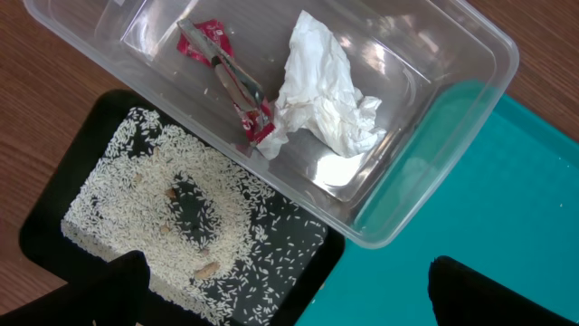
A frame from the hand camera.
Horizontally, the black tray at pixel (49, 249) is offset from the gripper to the left.
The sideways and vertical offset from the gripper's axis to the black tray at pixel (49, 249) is 24.2 centimetres to the left and 13.3 centimetres down.
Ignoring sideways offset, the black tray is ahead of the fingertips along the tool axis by 15.3 centimetres.
